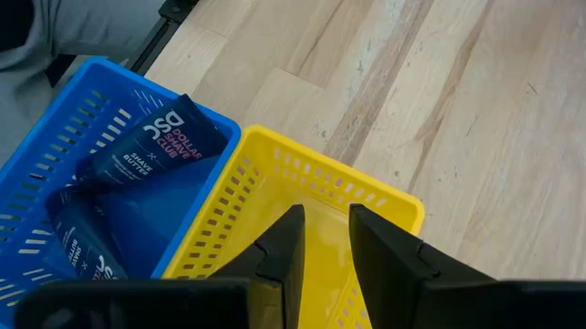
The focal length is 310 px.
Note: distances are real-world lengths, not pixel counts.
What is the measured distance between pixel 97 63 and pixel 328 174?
0.159m

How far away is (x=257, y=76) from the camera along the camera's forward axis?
0.251 m

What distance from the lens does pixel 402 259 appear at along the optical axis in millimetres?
65

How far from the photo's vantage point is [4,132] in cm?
49.2

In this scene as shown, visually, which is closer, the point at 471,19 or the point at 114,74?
the point at 114,74

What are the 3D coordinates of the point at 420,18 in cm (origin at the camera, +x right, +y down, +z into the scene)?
(11.1, -12.7, 26.3)

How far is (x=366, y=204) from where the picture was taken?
0.196m

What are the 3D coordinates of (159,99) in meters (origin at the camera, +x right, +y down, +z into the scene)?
(-0.084, -0.041, 0.193)

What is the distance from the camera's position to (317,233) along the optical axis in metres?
0.218

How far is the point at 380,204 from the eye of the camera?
187mm

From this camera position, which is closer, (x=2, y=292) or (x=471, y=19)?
(x=2, y=292)

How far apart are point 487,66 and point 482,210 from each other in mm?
120

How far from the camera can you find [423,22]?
10.31 inches

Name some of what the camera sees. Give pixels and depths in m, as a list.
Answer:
- blue basket [58,134]: 0.191 m
- yellow basket [304,182]: 0.213 m

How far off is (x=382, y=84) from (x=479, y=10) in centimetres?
11.5

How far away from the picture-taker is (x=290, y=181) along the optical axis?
221 millimetres

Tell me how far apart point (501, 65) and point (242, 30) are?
0.717 feet

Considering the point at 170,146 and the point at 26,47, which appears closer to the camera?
the point at 170,146
